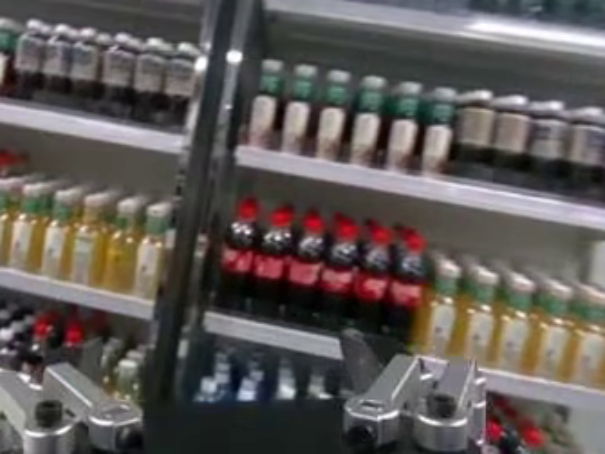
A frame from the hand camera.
[request] How far is the spot at [127, 49] from where the picture was taken in cm?
[reply] about 128 centimetres
[request] How far is the spot at [315, 306] from where the picture was taken in cm?
[reply] about 128 centimetres
[request] How far is the spot at [504, 250] from where the picture was taken in cm?
[reply] about 159 centimetres
[request] How far is the spot at [241, 306] from where the picture was taken in cm?
[reply] about 127 centimetres
[request] How far is the spot at [342, 28] from where the picture was taken in cm?
[reply] about 136 centimetres
[request] How far is the spot at [542, 362] from where the picture was taken in cm?
[reply] about 126 centimetres
